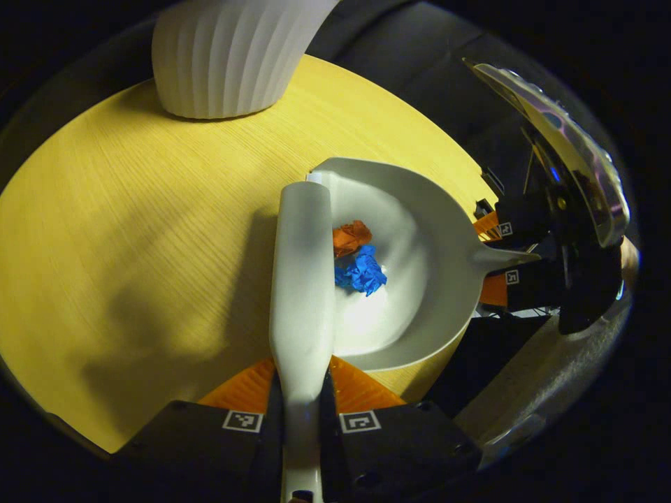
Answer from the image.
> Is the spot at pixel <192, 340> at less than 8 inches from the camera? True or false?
true
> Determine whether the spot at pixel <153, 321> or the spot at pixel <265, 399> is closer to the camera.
the spot at pixel <265, 399>
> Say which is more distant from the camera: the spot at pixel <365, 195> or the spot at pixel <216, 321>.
the spot at pixel <365, 195>
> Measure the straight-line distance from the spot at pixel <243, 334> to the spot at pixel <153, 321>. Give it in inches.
2.6 inches
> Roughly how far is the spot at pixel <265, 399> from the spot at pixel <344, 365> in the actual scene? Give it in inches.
2.0 inches
